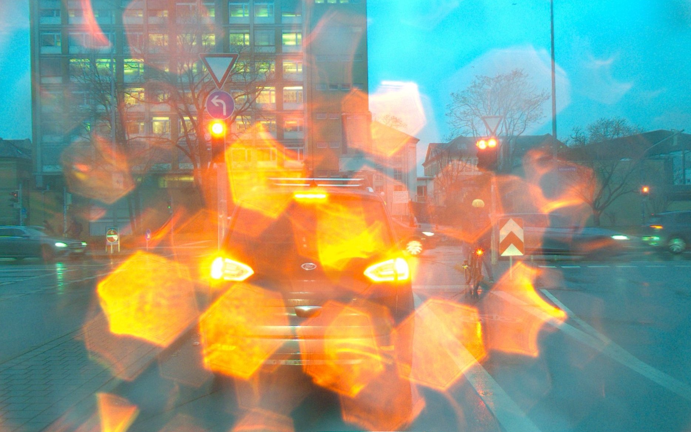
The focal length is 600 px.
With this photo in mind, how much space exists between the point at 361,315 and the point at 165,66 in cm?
920

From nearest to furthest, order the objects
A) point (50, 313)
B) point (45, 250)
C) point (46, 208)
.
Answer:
point (45, 250) → point (50, 313) → point (46, 208)

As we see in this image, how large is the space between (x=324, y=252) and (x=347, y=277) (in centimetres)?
27

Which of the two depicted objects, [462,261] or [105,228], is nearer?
[462,261]

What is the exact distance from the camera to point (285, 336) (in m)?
4.63

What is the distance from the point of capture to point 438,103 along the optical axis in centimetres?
1567

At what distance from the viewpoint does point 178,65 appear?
12.3 metres

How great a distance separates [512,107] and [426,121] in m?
2.22

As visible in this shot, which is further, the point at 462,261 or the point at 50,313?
the point at 50,313

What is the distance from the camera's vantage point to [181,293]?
1038 centimetres

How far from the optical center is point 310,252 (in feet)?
15.5

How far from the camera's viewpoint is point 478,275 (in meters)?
12.5

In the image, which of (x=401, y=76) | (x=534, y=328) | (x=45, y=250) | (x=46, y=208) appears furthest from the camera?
(x=46, y=208)

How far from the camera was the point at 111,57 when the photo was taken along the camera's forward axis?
1176cm

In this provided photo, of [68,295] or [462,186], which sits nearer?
[462,186]

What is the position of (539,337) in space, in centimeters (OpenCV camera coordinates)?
(392, 234, 1204)

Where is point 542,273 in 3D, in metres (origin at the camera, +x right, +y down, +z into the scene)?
(4.95, 1.37, 14.94)

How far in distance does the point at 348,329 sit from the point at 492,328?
829 cm

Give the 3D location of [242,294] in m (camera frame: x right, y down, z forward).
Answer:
(-0.80, 0.58, 4.61)

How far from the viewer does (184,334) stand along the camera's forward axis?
276 inches

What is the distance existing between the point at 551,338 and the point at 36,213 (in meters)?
65.2

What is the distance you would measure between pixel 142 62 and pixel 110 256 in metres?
18.4

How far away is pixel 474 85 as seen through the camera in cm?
1543
